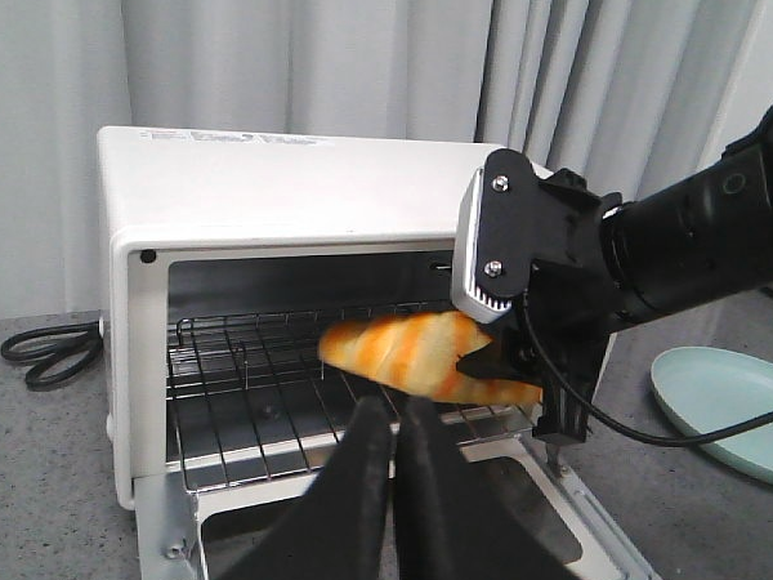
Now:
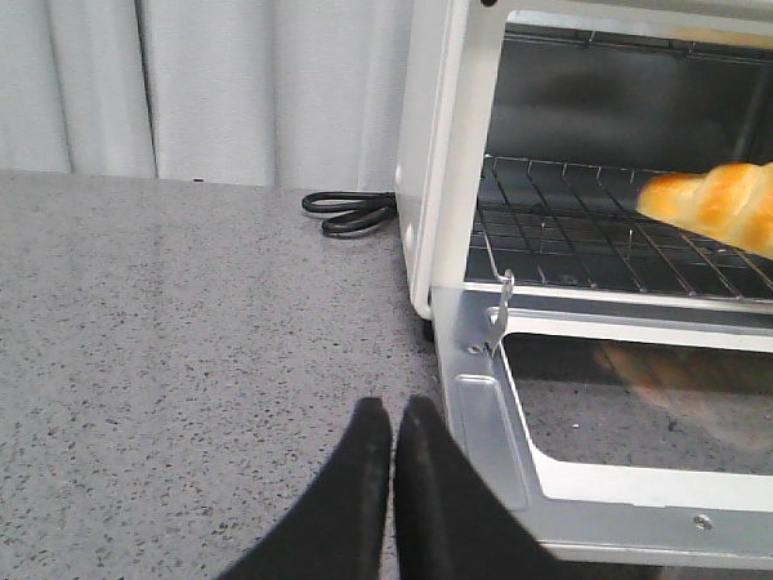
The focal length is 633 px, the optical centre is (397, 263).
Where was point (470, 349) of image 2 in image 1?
[170, 553]
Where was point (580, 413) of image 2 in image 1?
hidden
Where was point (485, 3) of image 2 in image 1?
[145, 261]
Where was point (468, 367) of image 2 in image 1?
[167, 577]
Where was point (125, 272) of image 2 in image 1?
out of view
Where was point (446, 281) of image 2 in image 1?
[148, 468]
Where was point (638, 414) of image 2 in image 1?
hidden
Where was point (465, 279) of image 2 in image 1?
[167, 459]
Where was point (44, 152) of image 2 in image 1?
out of view
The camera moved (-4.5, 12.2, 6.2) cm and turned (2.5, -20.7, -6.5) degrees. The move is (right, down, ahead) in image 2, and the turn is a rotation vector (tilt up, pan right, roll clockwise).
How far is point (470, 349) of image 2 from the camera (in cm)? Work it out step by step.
In image 1: (170, 553)
Lens distortion: small
With the camera's turn undone = (170, 553) rotated by (-2.5, 20.7, 6.5) degrees = (375, 552)
Shift in y = 552 - 349 = 203 px
Pixels from centre = 552 - 263 = 289 px
Depth = (focal length · move down - pixels from centre · move ahead) / shift = (633 · 12.2 - 289 · 6.2) / 203 = (7722.6 - 1791.8) / 203 = 5930.8 / 203 = 29.2 cm
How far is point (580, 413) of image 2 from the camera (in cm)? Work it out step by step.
In image 1: hidden, so can't triangulate
Estimated depth ≈ 32.1 cm
